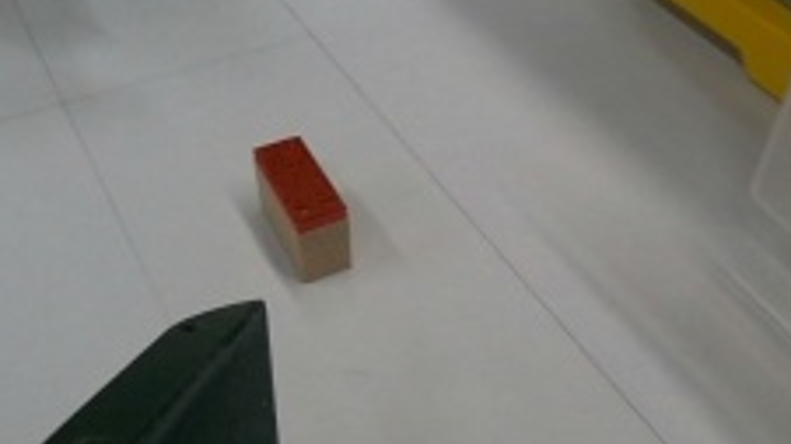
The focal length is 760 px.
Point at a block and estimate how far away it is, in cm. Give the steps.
Pixel: (302, 201)
Endpoints: (271, 145), (338, 271)
Apparent span = √((338 - 271)² + (271 - 145)²) = 143 px
True span ≈ 4.1 cm
Distance from the camera = focal length · true span / apparent span = 760 · 4.1 / 143 = 21.8 cm
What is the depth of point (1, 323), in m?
0.202
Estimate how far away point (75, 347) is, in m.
0.200
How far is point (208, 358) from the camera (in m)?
0.081
